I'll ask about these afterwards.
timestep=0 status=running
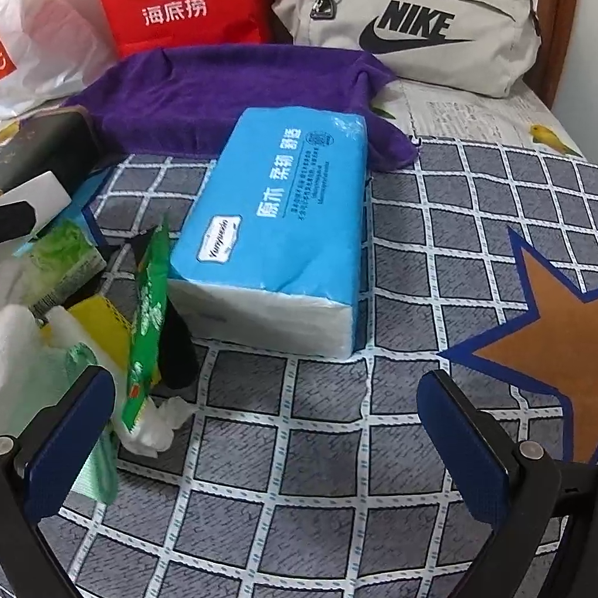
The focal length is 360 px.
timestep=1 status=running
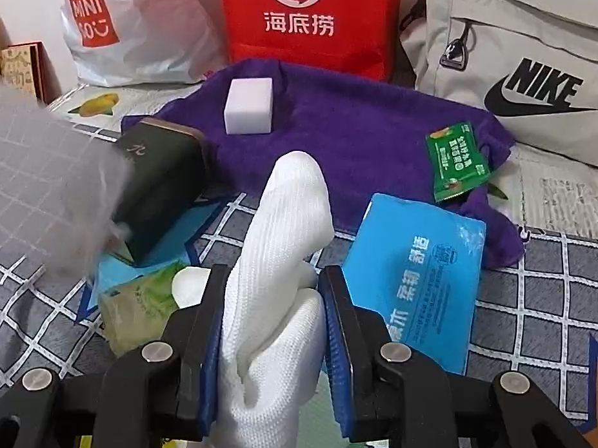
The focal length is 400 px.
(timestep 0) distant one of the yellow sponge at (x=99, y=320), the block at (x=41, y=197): The block.
